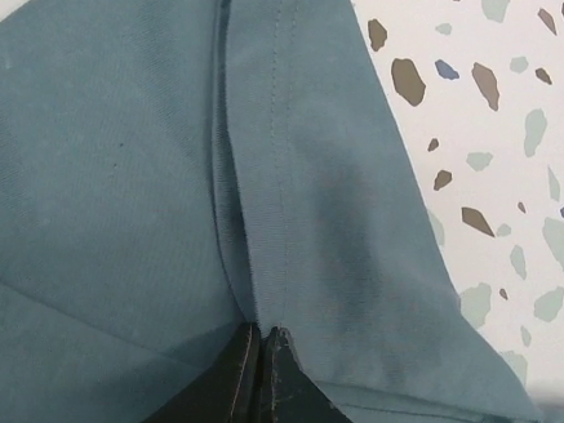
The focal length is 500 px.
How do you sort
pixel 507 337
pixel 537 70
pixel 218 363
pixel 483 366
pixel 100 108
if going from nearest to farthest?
1. pixel 218 363
2. pixel 100 108
3. pixel 483 366
4. pixel 507 337
5. pixel 537 70

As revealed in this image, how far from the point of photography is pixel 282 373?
102mm

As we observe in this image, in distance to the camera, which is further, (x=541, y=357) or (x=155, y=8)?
(x=541, y=357)

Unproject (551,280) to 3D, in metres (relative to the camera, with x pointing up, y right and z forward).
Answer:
(-0.029, 0.114, 0.208)

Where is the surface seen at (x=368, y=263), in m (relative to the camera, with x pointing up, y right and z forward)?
(-0.017, 0.028, 0.160)

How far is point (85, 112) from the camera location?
0.15 m

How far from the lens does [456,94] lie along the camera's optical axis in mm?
205

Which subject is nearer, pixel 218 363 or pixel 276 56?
pixel 218 363

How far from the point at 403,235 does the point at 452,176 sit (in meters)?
0.04

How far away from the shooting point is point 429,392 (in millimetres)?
160

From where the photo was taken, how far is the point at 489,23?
22.0 cm

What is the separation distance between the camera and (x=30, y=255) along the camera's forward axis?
0.13 meters

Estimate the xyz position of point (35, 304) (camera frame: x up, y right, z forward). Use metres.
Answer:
(-0.024, -0.064, 0.129)

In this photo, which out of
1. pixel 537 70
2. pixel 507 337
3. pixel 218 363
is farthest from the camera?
pixel 537 70

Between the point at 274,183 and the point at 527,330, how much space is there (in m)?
0.12

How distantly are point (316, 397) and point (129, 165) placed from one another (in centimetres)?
9.0

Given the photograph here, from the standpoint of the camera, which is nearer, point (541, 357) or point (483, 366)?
point (483, 366)

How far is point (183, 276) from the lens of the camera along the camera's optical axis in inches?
5.72

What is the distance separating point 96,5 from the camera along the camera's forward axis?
6.00 inches

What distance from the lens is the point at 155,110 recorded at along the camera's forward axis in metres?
0.15

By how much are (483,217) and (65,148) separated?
0.15m

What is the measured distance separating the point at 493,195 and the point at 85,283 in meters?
0.16

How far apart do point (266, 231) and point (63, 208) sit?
5.8 cm
